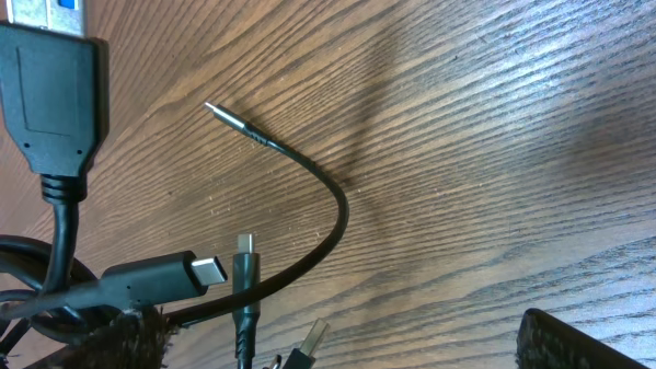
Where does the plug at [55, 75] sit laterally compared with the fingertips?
About 9.1 cm to the left, I think.
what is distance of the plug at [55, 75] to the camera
Depth: 10.9 cm.
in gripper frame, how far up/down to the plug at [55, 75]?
It's 6.0 cm up.
